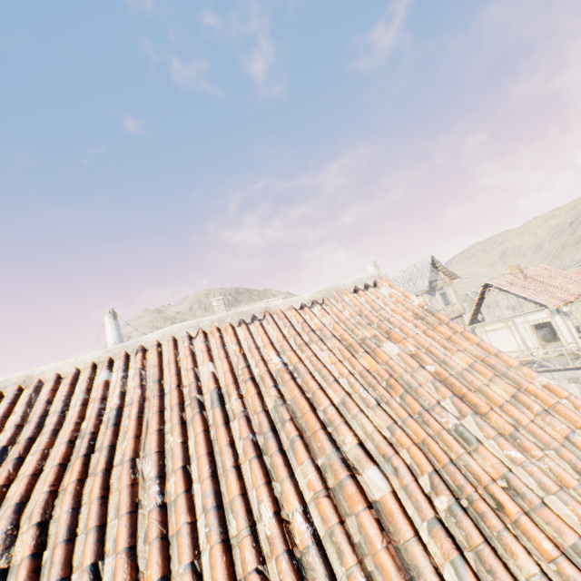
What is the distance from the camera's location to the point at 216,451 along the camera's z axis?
248 cm

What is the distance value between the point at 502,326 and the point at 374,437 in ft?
77.5

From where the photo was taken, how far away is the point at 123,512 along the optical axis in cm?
208

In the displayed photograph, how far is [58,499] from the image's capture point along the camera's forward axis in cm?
224

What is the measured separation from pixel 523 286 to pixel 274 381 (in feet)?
76.1

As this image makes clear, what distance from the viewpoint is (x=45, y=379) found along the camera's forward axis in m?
3.39

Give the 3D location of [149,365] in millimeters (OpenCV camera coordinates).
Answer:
(-1681, 892, 3459)

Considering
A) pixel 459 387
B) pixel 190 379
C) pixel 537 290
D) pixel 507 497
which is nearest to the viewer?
pixel 507 497

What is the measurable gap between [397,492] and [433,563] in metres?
0.41

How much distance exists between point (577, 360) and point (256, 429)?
2112cm

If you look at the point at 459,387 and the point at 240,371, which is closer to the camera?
the point at 459,387

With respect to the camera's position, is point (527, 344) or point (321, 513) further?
point (527, 344)

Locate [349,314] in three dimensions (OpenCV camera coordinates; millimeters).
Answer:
(824, 334, 4027)

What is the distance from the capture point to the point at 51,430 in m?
2.73

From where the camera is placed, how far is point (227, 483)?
2229 millimetres

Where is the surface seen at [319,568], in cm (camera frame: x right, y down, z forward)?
(17, 168, 175)

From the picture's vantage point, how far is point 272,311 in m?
4.21

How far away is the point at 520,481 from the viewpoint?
2.05 meters

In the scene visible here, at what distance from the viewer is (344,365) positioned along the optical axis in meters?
3.19

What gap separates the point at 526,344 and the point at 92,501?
24991 millimetres

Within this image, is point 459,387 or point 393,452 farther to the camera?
point 459,387

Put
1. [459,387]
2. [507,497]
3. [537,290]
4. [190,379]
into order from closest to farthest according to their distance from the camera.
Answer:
[507,497] < [459,387] < [190,379] < [537,290]

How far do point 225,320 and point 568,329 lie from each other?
22487 millimetres
